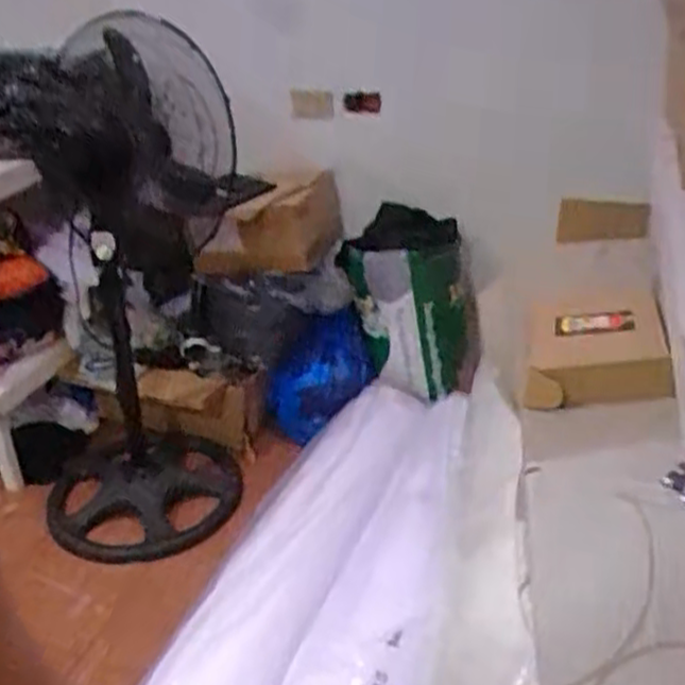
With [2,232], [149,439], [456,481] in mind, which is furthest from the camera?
[149,439]

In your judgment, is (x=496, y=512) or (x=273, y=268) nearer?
(x=496, y=512)

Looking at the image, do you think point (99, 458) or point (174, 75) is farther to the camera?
point (99, 458)

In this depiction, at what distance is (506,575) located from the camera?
1.17 m

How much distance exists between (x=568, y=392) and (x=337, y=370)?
0.92 m

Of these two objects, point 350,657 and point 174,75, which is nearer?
point 350,657

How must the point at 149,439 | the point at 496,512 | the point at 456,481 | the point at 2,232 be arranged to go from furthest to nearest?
the point at 149,439 → the point at 2,232 → the point at 456,481 → the point at 496,512

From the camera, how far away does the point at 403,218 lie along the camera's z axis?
83.74 inches

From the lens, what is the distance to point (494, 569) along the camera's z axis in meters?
1.23

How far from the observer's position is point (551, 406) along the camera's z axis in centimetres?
124.6

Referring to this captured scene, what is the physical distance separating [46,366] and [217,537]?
0.62 meters

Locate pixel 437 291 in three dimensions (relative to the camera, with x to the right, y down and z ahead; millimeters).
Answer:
(245, -132, 2086)

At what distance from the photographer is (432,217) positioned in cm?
205.5

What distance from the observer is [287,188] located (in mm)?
2027

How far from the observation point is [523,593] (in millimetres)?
1083

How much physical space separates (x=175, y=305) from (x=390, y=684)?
1.15 m

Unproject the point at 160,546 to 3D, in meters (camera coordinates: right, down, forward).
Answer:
(-0.431, 0.484, 1.905)

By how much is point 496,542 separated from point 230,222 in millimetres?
1114

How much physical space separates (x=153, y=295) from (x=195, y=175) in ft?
1.19

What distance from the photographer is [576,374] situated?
1.21 meters

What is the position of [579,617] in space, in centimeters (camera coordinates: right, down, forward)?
(32.5, 37.8, 109.8)

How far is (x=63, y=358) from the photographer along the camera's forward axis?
203.1 centimetres

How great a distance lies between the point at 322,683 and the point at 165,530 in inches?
29.50
